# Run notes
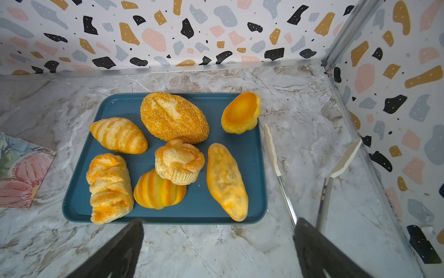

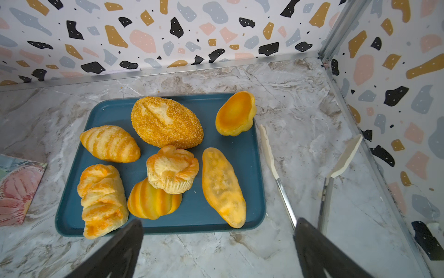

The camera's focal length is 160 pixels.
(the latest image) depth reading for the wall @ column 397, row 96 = 306 millimetres
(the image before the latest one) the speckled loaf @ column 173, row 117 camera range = 306 millimetres
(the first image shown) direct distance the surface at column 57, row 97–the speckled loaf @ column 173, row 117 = 359 millimetres
